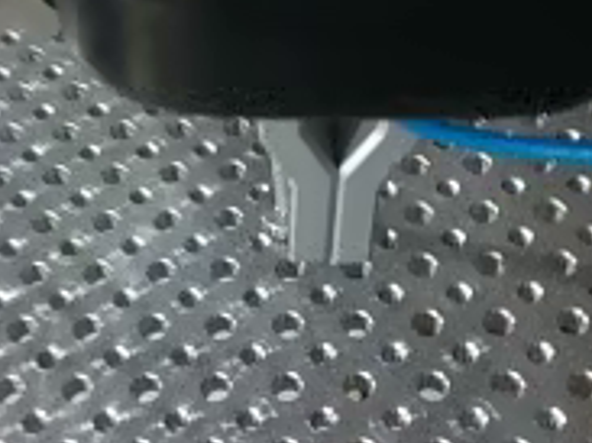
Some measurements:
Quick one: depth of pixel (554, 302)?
Roughly 287 mm.
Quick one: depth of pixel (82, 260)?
Roughly 306 mm.
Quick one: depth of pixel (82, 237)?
Roughly 313 mm.
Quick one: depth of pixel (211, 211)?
Roughly 315 mm.
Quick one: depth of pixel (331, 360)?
Roughly 280 mm.
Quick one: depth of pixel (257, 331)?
Roughly 287 mm.
